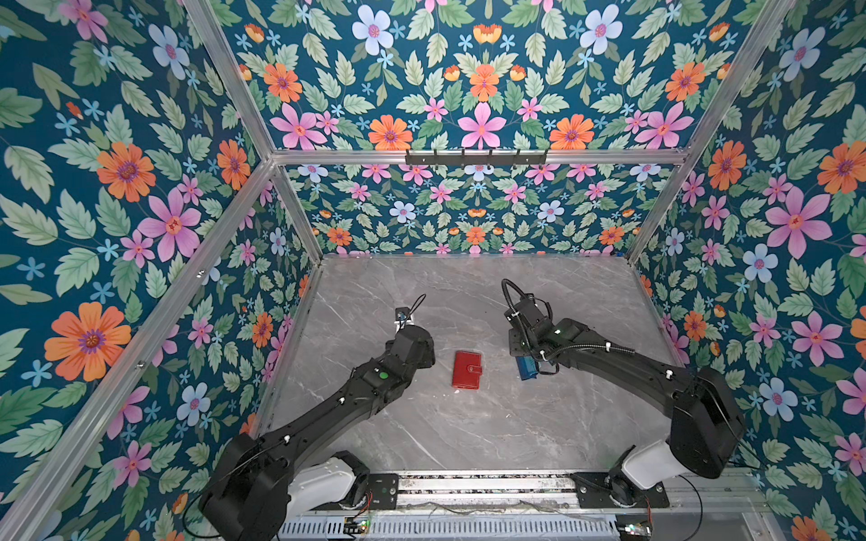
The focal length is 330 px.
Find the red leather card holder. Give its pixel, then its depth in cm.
(467, 366), 93.2 cm
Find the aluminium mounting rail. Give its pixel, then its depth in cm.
(431, 492), 77.0 cm
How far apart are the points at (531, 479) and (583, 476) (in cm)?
12.1
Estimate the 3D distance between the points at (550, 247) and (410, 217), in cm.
53.2
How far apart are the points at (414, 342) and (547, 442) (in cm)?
46.1
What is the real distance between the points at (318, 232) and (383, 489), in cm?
86.1
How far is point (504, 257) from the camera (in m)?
1.250
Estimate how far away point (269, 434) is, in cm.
45.3
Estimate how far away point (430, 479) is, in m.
0.785
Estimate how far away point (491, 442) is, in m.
0.829
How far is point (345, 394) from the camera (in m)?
0.543
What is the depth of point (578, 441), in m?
0.831
